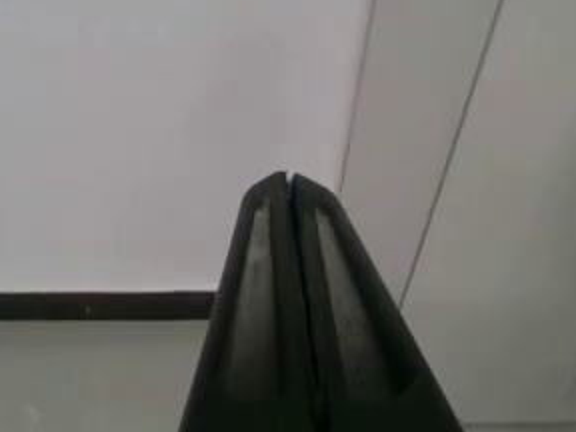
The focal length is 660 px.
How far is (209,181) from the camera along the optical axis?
2.646ft

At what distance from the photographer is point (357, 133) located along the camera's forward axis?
2.431 ft

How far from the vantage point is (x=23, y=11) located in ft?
2.087

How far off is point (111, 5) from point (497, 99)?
395 mm

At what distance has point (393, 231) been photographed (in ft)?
1.998

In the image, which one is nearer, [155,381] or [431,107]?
[431,107]

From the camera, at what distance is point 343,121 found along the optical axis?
0.763 m

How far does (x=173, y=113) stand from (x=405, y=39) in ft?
0.915

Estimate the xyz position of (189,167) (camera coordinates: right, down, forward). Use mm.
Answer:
(-120, -59, 788)

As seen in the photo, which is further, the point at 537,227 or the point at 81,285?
the point at 81,285

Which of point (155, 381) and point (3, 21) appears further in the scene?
point (155, 381)

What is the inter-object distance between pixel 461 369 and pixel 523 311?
10.2 cm

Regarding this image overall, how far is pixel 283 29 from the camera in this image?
0.673m

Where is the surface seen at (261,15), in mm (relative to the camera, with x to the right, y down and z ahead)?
(-28, -200, 660)

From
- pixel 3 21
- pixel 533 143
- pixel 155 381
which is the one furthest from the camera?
pixel 155 381

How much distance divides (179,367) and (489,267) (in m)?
0.522

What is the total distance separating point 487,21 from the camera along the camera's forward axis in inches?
16.35

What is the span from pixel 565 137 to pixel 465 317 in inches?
8.21

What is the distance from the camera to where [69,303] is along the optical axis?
0.942 metres

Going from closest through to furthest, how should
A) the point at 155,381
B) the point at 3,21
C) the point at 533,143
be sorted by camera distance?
the point at 533,143 → the point at 3,21 → the point at 155,381

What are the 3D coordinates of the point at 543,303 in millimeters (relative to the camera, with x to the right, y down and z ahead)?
(228, 78, 612)

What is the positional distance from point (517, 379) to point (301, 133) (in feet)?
1.163

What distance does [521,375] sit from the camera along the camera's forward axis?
710 millimetres
